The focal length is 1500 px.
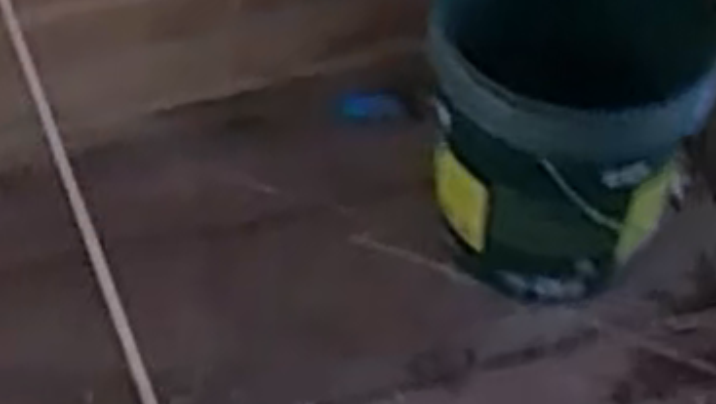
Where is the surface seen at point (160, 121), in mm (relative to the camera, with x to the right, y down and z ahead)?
(-220, -90, 1698)

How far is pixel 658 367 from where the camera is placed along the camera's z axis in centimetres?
156.0

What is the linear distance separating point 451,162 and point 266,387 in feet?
0.96

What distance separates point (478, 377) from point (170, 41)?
50.0cm

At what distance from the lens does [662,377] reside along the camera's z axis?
1557mm

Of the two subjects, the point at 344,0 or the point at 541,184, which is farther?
the point at 344,0

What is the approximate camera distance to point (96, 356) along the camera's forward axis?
4.932 feet

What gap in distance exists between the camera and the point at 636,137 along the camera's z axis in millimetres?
1408

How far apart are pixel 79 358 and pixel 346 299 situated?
0.28 m

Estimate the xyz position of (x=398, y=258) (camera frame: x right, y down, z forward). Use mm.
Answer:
(45, 62, 1638)

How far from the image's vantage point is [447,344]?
61.65 inches

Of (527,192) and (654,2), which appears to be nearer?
(527,192)

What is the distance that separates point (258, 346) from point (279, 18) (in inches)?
15.45

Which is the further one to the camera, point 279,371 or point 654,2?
point 654,2

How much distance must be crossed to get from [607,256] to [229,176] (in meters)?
0.43

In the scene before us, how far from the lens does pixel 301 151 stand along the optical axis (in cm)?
170.6

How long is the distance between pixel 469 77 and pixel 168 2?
374mm

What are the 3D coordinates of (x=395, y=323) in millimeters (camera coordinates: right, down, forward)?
(39, 127, 1573)

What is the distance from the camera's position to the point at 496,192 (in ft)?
4.98

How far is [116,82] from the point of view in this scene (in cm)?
166.8

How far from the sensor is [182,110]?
170.1cm
